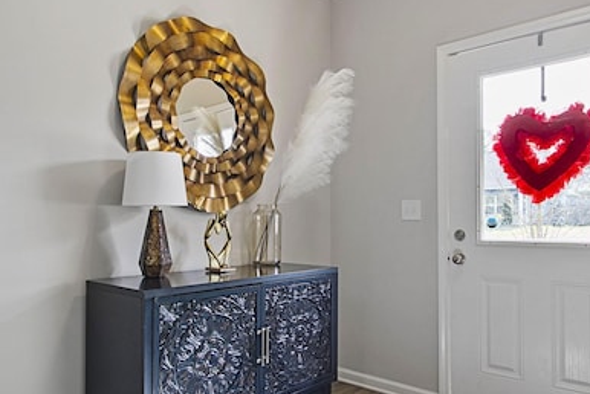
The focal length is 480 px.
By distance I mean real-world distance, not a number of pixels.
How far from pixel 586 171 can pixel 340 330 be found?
1.72 meters

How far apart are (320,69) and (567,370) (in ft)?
7.37

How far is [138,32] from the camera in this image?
221 cm

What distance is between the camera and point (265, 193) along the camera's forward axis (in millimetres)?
2822

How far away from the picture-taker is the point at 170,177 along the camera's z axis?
193 centimetres

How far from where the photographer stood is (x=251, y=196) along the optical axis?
107 inches

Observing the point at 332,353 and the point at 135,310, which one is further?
the point at 332,353

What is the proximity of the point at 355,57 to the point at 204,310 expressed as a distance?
2.04m

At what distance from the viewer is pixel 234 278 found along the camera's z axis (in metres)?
2.02

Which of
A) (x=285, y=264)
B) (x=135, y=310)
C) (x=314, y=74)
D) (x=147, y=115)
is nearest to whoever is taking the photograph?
(x=135, y=310)

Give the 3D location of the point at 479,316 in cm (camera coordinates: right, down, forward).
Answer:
(99, 65, 259)

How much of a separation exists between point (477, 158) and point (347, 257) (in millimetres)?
1026

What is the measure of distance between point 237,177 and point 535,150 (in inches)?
59.5

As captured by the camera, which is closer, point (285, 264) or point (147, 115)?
point (147, 115)

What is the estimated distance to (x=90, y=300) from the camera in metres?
1.91

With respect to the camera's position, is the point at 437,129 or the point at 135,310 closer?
the point at 135,310

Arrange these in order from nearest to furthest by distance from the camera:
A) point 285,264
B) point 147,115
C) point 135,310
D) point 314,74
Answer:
1. point 135,310
2. point 147,115
3. point 285,264
4. point 314,74

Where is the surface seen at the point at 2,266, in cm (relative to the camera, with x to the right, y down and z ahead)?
(-108, 26, 172)

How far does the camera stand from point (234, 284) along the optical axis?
1971 mm

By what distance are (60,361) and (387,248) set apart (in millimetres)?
1900

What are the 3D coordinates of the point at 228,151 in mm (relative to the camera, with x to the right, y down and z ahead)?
(-356, -233, 2575)

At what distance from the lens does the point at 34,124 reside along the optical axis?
1847mm

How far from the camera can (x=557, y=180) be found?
93.0 inches
